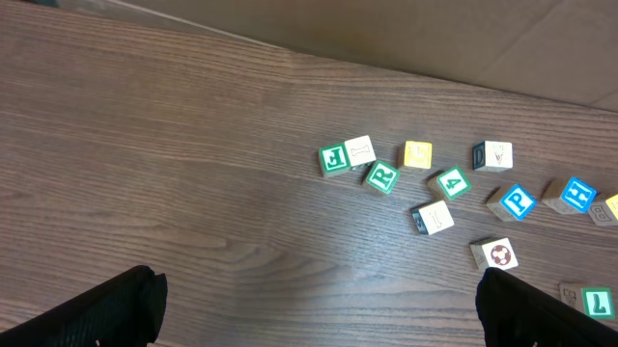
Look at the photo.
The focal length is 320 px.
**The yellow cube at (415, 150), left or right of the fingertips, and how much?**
120 mm to the right

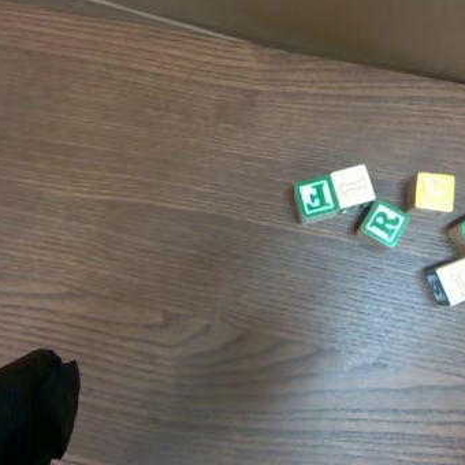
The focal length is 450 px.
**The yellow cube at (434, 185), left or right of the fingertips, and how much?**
123 mm to the right

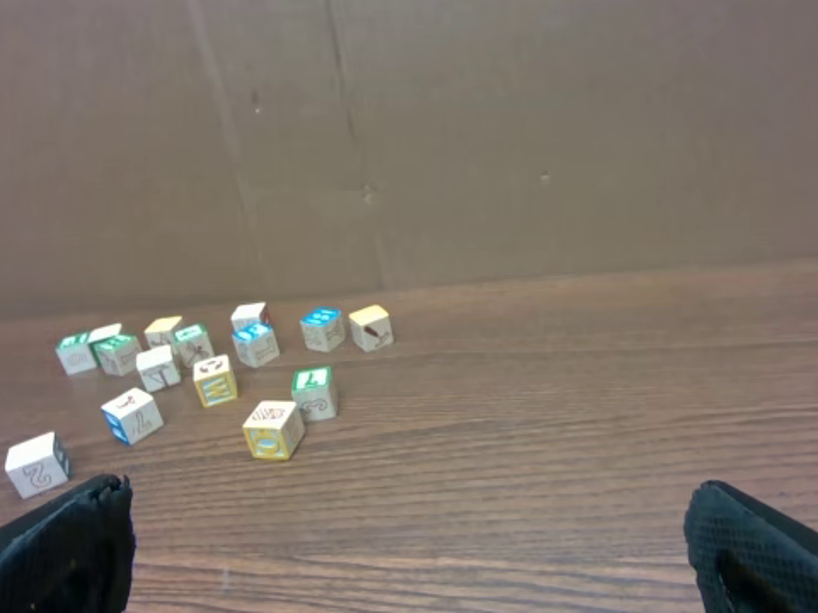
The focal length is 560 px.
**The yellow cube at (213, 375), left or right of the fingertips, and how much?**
180 mm to the left

